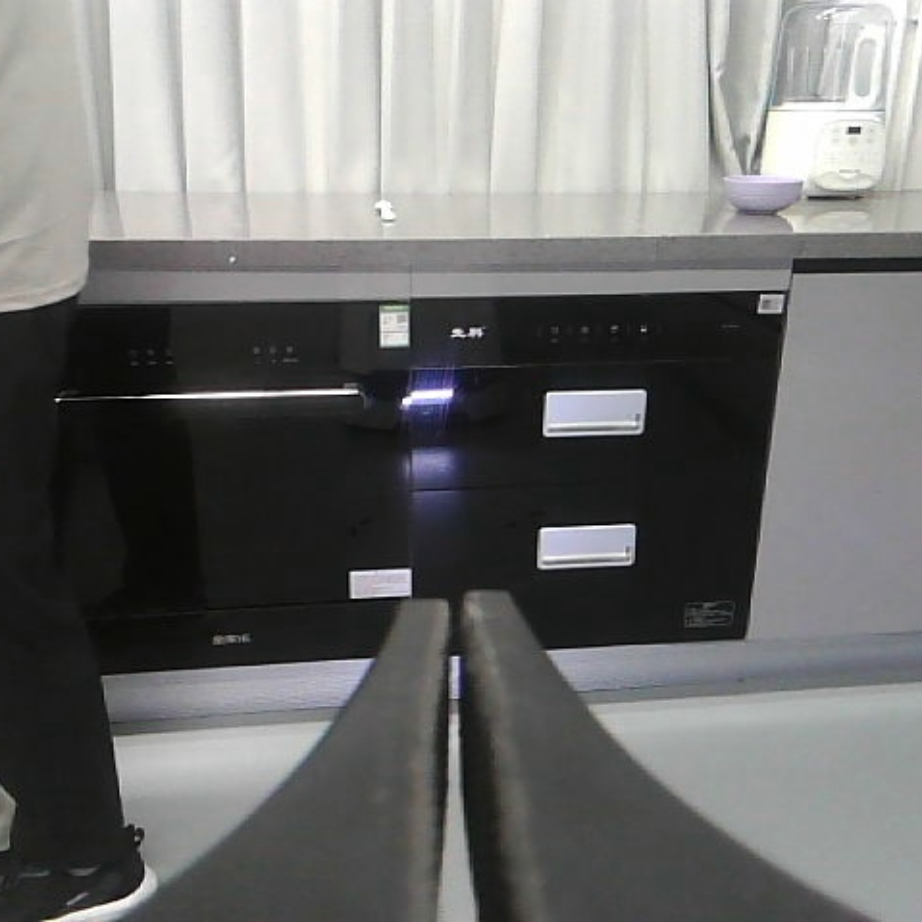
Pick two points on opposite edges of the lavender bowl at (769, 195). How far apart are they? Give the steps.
Actual size ≈ 12.1 cm
Edge pixels: (726, 195), (801, 195)
Size in the image = 801 − 726 = 75 px
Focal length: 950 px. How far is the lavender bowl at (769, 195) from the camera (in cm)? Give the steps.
Depth = focal length × actual size / size in the image = 950 × 12.1 / 75 = 153.3 cm
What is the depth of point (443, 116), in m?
1.925
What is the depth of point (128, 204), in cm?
169.0
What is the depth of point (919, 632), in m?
1.745
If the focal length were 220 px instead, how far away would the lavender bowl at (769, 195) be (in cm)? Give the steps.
Depth = focal length × actual size / size in the image = 220 × 12.1 / 75 = 35.5 cm
